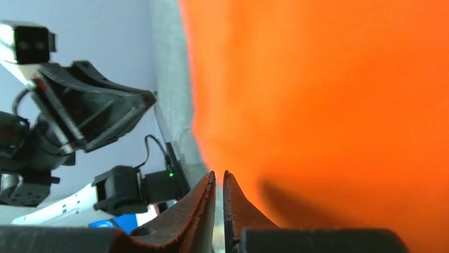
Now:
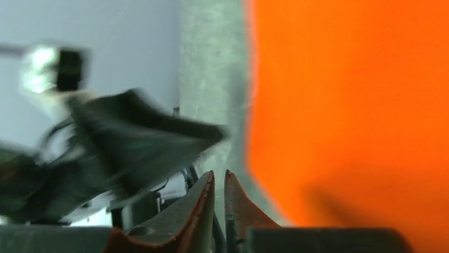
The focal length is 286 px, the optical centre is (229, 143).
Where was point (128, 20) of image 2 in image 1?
[101, 10]
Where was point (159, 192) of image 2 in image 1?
[139, 168]
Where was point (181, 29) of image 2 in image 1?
[151, 16]
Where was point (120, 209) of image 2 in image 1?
[103, 181]
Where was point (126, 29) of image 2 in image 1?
[100, 18]
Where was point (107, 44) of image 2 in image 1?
[83, 34]
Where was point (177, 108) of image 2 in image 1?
[156, 92]
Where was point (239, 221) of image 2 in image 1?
on the gripper
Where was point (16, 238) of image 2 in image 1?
on the gripper
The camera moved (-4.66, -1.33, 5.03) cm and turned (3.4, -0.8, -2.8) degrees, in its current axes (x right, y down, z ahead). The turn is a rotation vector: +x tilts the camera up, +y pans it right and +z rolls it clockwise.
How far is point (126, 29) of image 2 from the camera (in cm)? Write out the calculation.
Match in image 1: (100, 18)
Lens distortion: small
Corrected for the turn = (100, 18) rotated by (-3.4, 0.8, 2.8) degrees = (113, 33)
Shift in x = 113 - 126 = -13 px
Pixels from centre = 113 - 229 = -116 px
Depth = (focal length * move right - pixels from centre * move ahead) / shift = (286 * (-4.66) - (-116) * 5.03) / (-13) = (-1332.76 - (-583.48)) / (-13) = -749.28 / (-13) = 57.6 cm
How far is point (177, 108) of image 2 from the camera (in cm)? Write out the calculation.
Match in image 1: (156, 92)
Lens distortion: small
Corrected for the turn = (156, 92) rotated by (-3.4, 0.8, 2.8) degrees = (163, 106)
Shift in x = 163 - 177 = -14 px
Pixels from centre = 163 - 229 = -66 px
Depth = (focal length * move right - pixels from centre * move ahead) / shift = (286 * (-4.66) - (-66) * 5.03) / (-14) = (-1332.76 - (-331.98)) / (-14) = -1000.78 / (-14) = 71.5 cm
